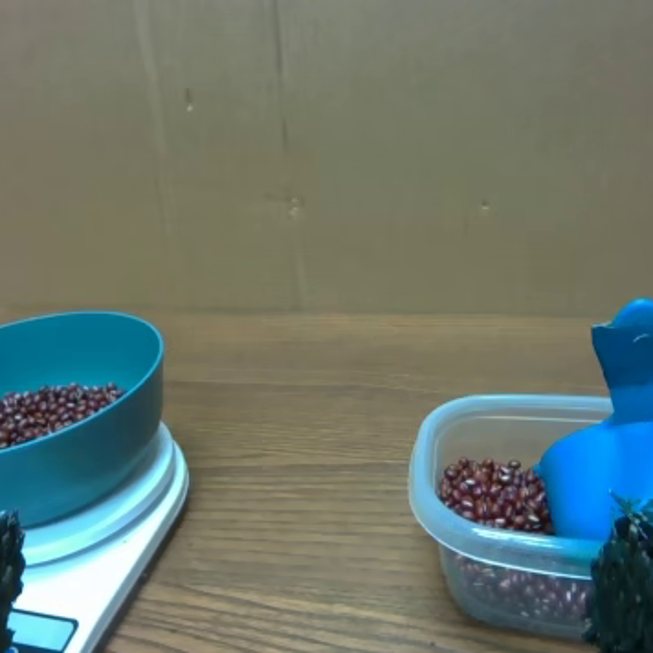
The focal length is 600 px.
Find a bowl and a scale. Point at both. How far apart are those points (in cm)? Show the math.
Bowl: at (41, 477), depth ≈ 29.1 cm
Scale: at (90, 551), depth ≈ 31.8 cm
Difference in the image plane ≈ 4.8 cm
Depth difference = 31.8 - 29.1 = 2.7 cm
Distance = √(difference in the image plane² + depth difference²) = √(4.8² + 2.7²) = 5.5 cm
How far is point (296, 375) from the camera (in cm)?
52.9
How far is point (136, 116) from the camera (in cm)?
61.2
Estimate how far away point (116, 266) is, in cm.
68.8
